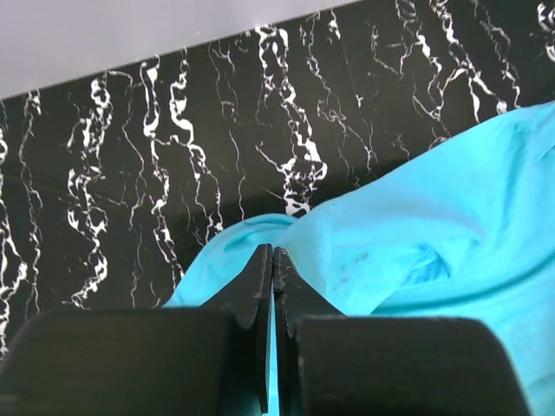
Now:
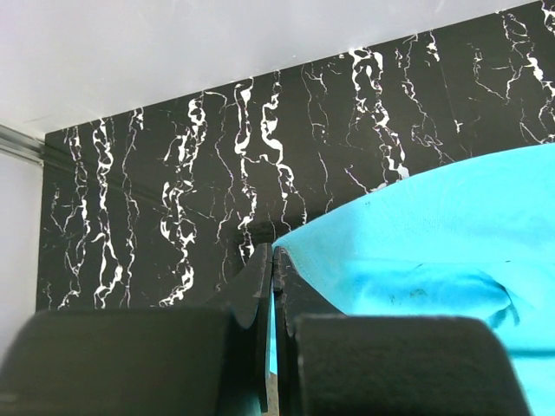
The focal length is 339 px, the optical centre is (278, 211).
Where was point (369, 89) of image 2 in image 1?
[276, 66]
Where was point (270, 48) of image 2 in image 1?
[172, 23]
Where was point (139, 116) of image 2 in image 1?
[35, 99]
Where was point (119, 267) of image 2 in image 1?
[23, 264]
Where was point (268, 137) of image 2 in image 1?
[177, 117]
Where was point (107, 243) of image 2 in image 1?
[8, 239]
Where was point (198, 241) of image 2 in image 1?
[110, 229]
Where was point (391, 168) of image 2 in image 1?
[299, 143]
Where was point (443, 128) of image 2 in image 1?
[346, 103]
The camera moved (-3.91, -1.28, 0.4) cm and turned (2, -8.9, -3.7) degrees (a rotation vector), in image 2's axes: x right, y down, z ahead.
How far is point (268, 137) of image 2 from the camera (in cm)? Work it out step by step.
Match in image 1: (177, 117)
Lens distortion: small
Corrected for the turn = (177, 117) rotated by (-2, 8.9, 3.7) degrees = (238, 128)
Shift in x = 238 - 268 = -30 px
Pixels from centre = 238 - 278 = -40 px
Depth = (focal length × move right - pixels from centre × move ahead) / shift = (339 × (-3.91) - (-40) × 0.4) / (-30) = (-1325.49 - (-16)) / (-30) = -1309.49 / (-30) = 43.6 cm
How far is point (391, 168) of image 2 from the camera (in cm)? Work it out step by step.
Match in image 1: (299, 143)
Lens distortion: small
Corrected for the turn = (299, 143) rotated by (-2, 8.9, 3.7) degrees = (357, 157)
Shift in x = 357 - 391 = -34 px
Pixels from centre = 357 - 278 = 79 px
Depth = (focal length × move right - pixels from centre × move ahead) / shift = (339 × (-3.91) - 79 × 0.4) / (-34) = (-1325.49 - 31.6) / (-34) = -1357.09 / (-34) = 39.9 cm
